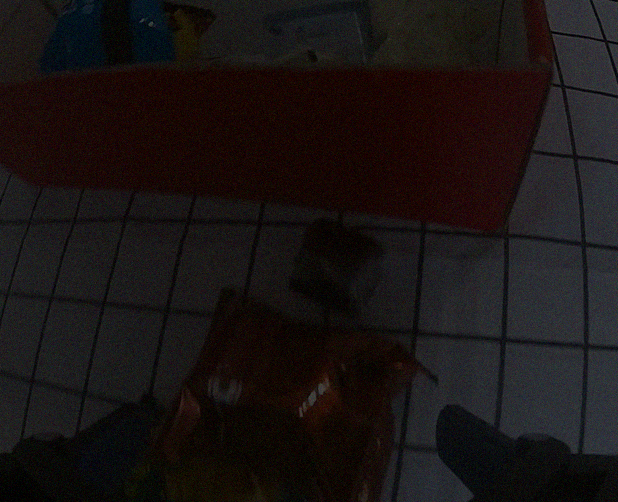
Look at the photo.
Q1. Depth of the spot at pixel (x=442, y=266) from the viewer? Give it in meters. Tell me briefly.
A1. Roughly 0.204 meters from the viewpoint.

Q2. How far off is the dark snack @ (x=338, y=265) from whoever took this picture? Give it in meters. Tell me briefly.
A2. It's 0.186 meters away.

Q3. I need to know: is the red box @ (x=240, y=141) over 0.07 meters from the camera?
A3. Yes

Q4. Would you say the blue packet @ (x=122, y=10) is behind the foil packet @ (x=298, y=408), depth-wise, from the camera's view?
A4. Yes

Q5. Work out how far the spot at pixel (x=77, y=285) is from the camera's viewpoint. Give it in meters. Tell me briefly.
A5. The spot at pixel (x=77, y=285) sits about 0.237 meters away.

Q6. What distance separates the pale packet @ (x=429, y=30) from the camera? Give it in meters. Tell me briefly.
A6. About 0.206 meters from the camera.

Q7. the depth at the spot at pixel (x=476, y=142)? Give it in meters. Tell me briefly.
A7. Looks like 0.143 meters.

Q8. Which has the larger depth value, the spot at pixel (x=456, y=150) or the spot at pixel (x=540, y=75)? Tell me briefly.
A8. Probably the spot at pixel (x=456, y=150).

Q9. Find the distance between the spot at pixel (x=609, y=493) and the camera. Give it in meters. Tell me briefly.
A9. 0.060 meters.

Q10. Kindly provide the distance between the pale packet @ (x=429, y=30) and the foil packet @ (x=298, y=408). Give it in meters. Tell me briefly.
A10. Estimated: 0.174 meters.

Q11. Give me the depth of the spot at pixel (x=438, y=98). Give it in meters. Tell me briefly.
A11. Roughly 0.125 meters.

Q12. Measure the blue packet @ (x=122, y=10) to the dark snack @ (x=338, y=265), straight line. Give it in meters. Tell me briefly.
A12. Roughly 0.147 meters in a straight line.

